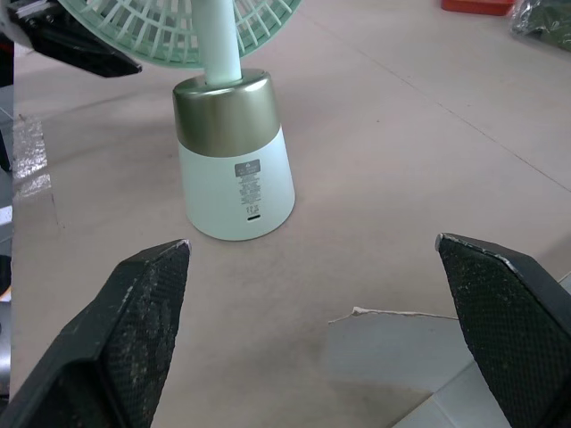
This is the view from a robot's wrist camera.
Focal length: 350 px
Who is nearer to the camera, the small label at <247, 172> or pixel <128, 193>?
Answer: small label at <247, 172>
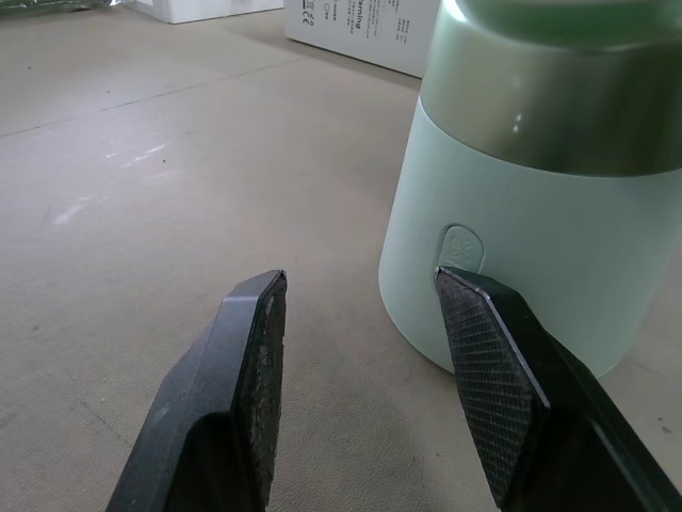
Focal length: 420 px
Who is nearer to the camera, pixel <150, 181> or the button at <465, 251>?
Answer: button at <465, 251>
